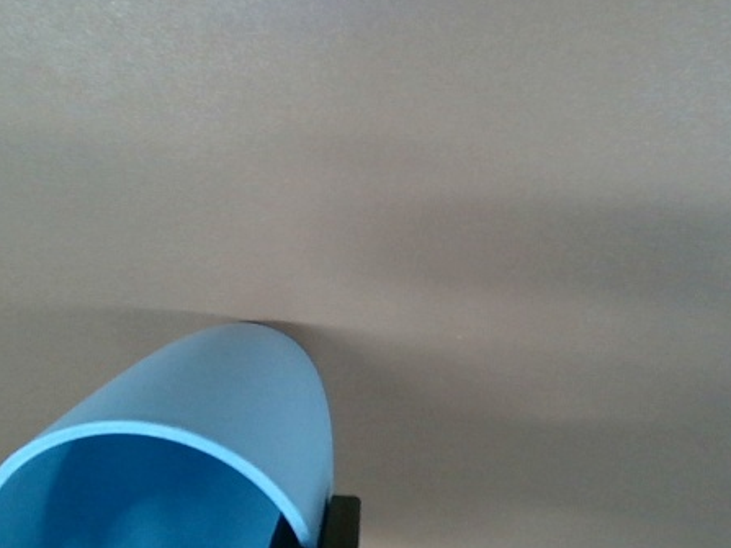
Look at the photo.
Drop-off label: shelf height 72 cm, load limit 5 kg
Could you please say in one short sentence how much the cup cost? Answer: I'm sorry, but I can't tell the cup's price from the photo.
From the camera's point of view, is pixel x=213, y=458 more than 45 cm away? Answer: no
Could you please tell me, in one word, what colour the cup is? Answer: Blue
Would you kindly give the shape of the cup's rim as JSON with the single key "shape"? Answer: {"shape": "round"}
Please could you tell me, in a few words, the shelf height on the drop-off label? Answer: 72 cm
